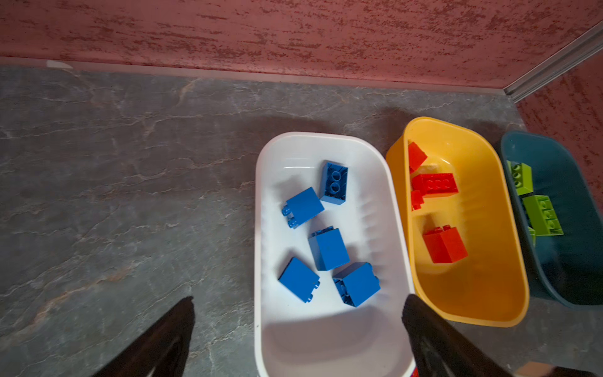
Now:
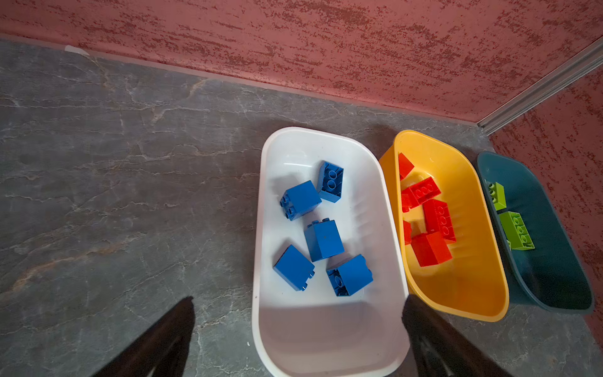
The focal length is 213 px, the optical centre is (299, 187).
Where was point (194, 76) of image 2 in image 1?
[183, 78]
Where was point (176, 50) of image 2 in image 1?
[160, 50]
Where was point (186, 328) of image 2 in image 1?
on the gripper
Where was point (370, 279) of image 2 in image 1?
[377, 287]
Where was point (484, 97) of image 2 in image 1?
[514, 60]
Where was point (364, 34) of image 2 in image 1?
[367, 6]
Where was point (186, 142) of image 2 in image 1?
[180, 155]
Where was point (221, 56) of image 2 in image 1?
[209, 50]
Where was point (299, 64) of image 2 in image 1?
[295, 48]
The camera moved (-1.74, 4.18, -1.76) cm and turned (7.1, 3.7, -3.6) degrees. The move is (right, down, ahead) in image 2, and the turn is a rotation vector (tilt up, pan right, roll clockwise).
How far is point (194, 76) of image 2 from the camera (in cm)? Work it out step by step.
Same point in image 1: (183, 78)
Lens distortion: small, but non-square pixels can throw off triangulation
Depth ~ 33.6 cm
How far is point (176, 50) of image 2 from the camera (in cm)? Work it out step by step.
Same point in image 1: (160, 50)
Lens distortion: small, but non-square pixels can throw off triangulation
Depth ~ 33.5 cm
